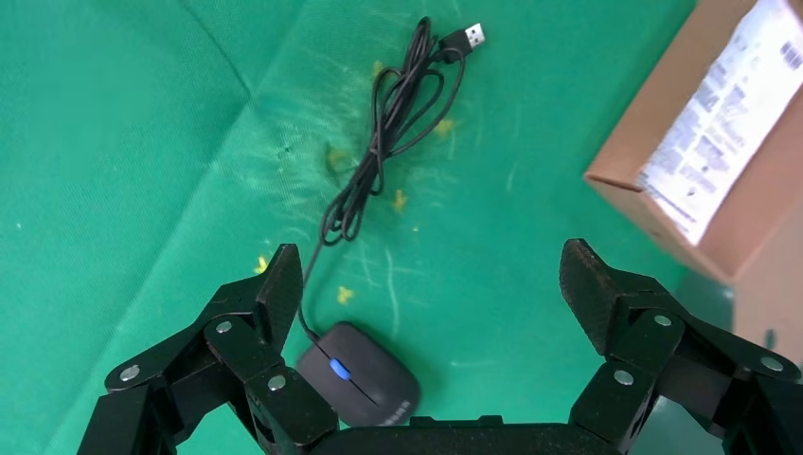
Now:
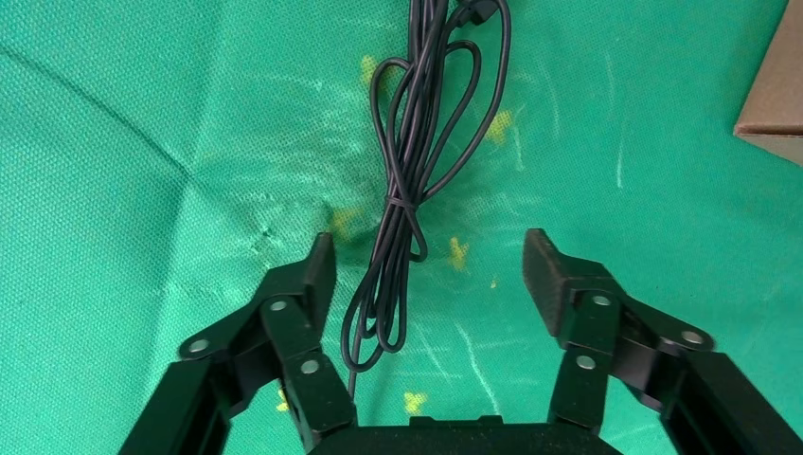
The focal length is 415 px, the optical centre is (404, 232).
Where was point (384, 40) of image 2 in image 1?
[390, 55]
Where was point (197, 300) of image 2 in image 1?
[228, 178]
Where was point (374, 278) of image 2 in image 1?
[347, 193]
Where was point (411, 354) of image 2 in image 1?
[351, 259]
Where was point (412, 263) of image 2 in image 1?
[370, 196]
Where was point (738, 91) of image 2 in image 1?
[590, 152]
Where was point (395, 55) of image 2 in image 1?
[395, 66]
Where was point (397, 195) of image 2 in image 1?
[375, 147]
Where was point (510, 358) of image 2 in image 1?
[414, 283]
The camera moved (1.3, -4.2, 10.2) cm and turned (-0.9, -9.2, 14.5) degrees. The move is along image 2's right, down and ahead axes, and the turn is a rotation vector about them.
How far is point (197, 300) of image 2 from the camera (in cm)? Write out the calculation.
Same point in image 1: (228, 178)
Lens distortion: small
Corrected for the turn = (228, 178) rotated by (0.9, 9.2, -14.5) degrees = (293, 210)
Shift in x = 293 - 197 = 96 px
Pixels from centre = 293 - 404 = -111 px
Depth = (focal length × move right - pixels from centre × move ahead) / shift = (415 × 1.3 - (-111) × 10.2) / 96 = (539.5 - (-1132.2)) / 96 = 1671.7 / 96 = 17.4 cm
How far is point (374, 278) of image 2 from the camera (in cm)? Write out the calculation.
Same point in image 1: (347, 193)
Lens distortion: small
Corrected for the turn = (347, 193) rotated by (0.9, 9.2, -14.5) degrees = (405, 194)
Shift in y = 194 - 278 = -84 px
Pixels from centre = 194 - 232 = -38 px
Depth = (focal length × move down - pixels from centre × move ahead) / shift = (415 × (-4.2) - (-38) × 10.2) / (-84) = (-1743 - (-387.6)) / (-84) = -1355.4 / (-84) = 16.1 cm
